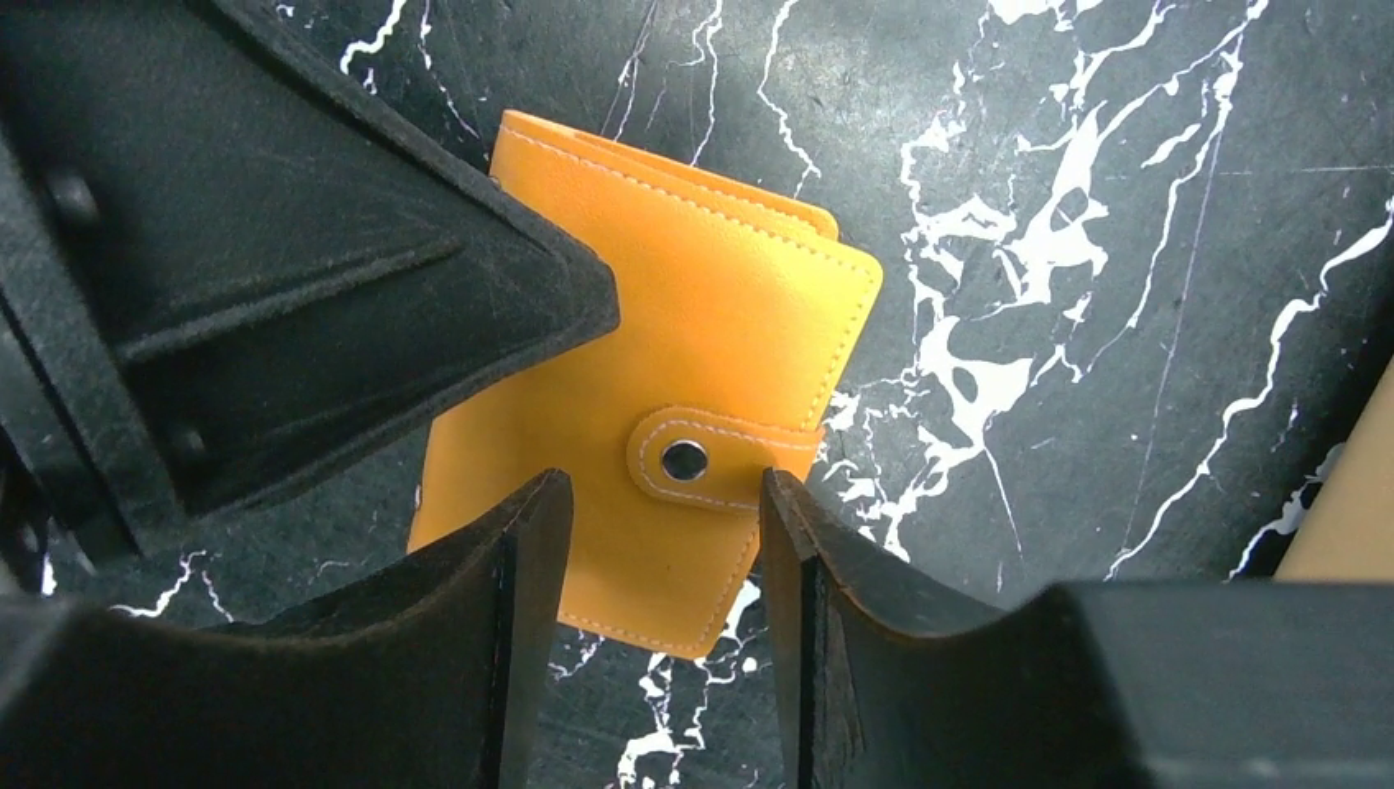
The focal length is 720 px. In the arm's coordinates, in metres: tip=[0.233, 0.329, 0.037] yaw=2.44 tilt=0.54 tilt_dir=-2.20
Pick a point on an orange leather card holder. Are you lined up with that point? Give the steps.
Orange leather card holder: pixel (679, 406)
Where the gripper would land: (661, 482)
Offset right in the picture ≈ 0.003 m
Offset up in the picture ≈ 0.016 m
Picture right, in the arm's axes = (cos(yaw), sin(yaw)) = (cos(2.44), sin(2.44)) = (-0.764, 0.645)
Picture up, in the arm's axes = (-sin(yaw), cos(yaw)) = (-0.645, -0.764)
Move = offset right × picture right + offset up × picture up = 0.003 × (-0.764, 0.645) + 0.016 × (-0.645, -0.764) = (-0.013, -0.010) m
Target = tip + move = (0.233, 0.329) + (-0.013, -0.010) = (0.220, 0.319) m
Distance to move = √((-0.013)² + (-0.010)²) = 0.016 m
Lined up (within 0.02 m)? 0.016 < 0.02, so yes
